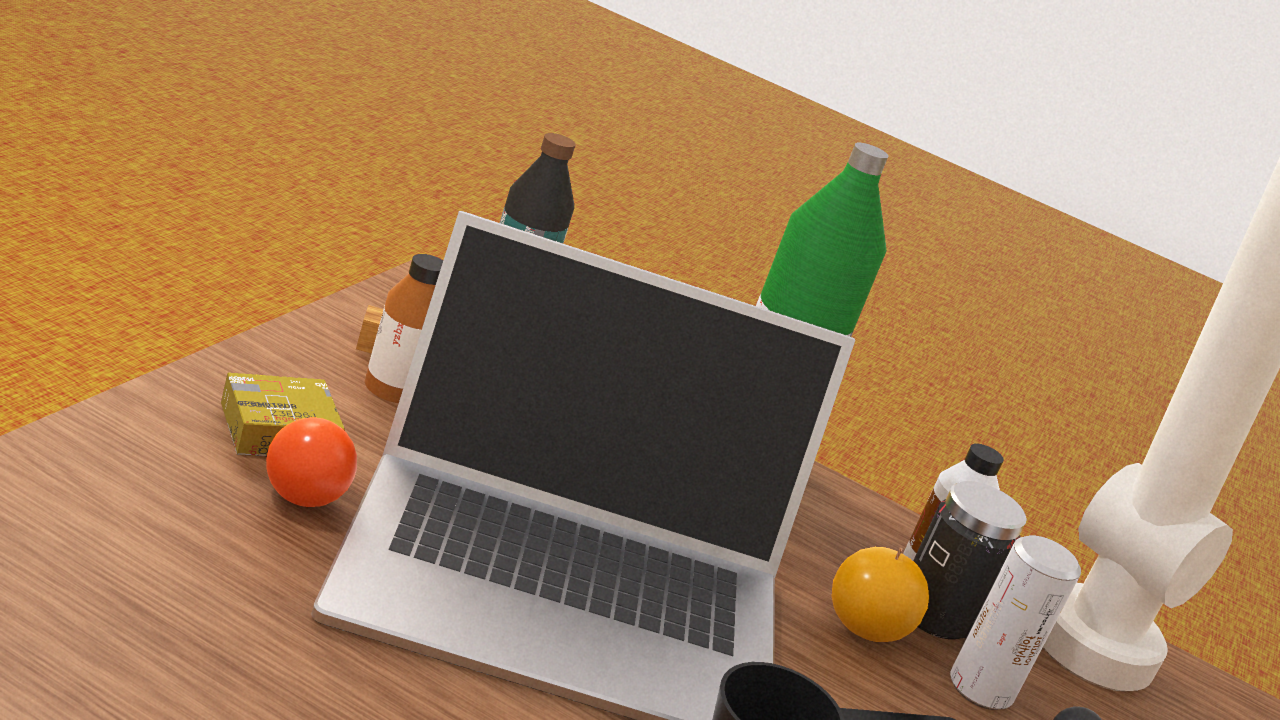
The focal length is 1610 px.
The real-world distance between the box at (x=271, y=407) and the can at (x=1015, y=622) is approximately 0.6m.
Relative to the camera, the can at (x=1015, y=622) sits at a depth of 1.2m.
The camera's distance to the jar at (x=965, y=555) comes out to 1.3m.
